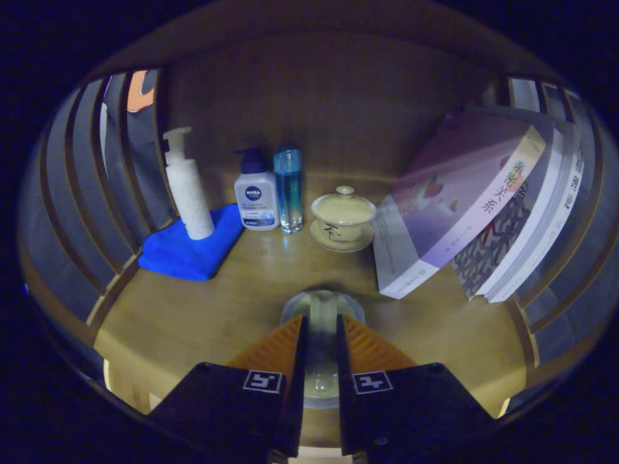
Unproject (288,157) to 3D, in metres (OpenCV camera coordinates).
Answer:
(-0.025, -0.099, 0.231)

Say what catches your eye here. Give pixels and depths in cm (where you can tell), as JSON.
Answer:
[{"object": "blue cloth", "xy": [189, 254], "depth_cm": 23.7}, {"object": "clear glass", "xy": [322, 306]}, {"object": "lidded teacup", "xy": [344, 218], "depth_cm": 23.5}, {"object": "countertop", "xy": [189, 322], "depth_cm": 17.7}]

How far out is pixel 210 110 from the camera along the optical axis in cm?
22.7

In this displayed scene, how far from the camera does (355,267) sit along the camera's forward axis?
24.6 cm

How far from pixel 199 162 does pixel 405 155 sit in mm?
304

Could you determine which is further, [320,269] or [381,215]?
[381,215]

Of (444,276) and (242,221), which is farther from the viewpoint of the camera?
(242,221)

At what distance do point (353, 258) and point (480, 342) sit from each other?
0.199 metres

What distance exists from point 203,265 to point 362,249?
0.203 metres

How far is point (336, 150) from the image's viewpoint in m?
0.256

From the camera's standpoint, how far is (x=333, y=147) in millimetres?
254

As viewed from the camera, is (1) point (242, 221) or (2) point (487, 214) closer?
(2) point (487, 214)

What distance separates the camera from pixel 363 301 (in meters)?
0.202

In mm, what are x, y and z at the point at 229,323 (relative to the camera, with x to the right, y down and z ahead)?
(-81, 103, 180)

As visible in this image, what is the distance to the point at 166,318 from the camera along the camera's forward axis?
0.176 meters

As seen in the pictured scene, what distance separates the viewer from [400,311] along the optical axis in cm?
18.7

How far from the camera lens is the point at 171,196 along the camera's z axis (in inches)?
12.32

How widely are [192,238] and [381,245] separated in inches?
10.04
